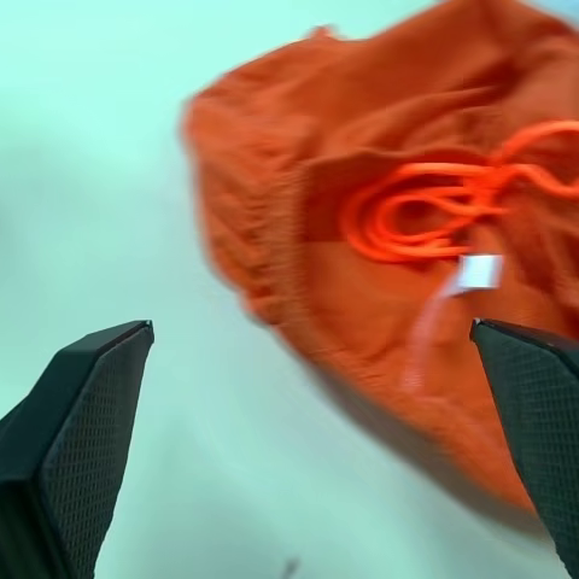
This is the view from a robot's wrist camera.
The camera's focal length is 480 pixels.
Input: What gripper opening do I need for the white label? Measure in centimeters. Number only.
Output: 1.9
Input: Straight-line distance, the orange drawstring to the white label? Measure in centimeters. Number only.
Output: 3.3
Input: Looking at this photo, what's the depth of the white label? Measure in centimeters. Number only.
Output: 18.2
